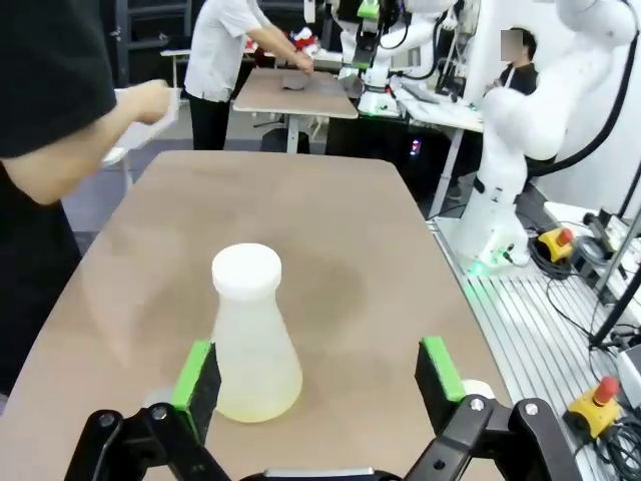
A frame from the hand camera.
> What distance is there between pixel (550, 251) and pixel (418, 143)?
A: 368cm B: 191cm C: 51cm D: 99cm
B
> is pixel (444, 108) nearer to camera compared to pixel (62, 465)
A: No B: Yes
A
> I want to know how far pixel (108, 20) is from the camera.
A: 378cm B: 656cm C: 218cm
A
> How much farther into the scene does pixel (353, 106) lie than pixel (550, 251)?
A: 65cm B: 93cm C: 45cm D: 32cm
B
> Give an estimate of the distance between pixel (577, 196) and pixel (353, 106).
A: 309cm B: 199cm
B
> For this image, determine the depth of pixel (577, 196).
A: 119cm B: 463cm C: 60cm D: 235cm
D
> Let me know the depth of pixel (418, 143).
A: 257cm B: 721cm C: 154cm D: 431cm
A
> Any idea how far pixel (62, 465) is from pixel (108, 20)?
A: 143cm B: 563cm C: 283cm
B
